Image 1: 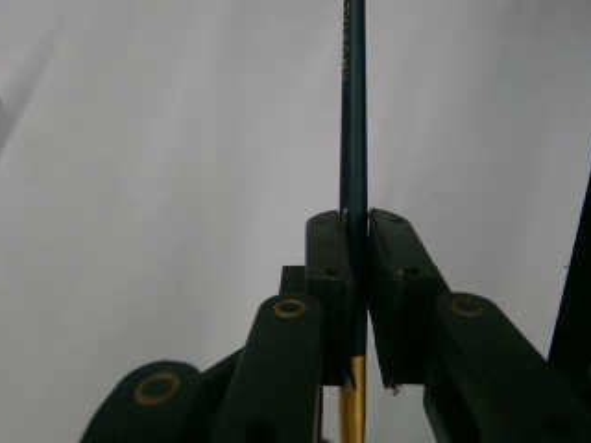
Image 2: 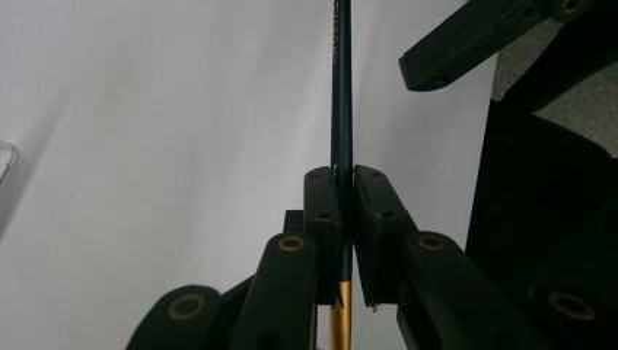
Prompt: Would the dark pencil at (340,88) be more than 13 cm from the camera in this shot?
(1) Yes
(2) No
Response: 2

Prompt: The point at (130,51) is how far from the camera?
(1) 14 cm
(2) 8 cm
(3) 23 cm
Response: 3

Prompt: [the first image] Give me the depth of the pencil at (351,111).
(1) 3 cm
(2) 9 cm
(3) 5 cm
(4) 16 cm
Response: 2

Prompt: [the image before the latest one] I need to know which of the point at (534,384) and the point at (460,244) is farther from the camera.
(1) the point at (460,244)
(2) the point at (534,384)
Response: 1

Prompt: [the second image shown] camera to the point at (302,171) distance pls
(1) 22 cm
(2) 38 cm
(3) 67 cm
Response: 1

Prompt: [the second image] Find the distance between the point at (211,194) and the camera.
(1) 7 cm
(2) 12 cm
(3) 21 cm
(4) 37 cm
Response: 3

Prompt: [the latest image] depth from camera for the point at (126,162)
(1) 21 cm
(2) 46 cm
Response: 1

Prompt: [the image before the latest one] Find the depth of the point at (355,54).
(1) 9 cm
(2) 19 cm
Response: 1

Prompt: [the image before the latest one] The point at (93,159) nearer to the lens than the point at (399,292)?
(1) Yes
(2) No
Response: 2

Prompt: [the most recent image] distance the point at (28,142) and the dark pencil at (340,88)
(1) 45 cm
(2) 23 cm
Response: 2

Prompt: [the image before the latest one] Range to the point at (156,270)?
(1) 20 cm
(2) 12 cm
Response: 1

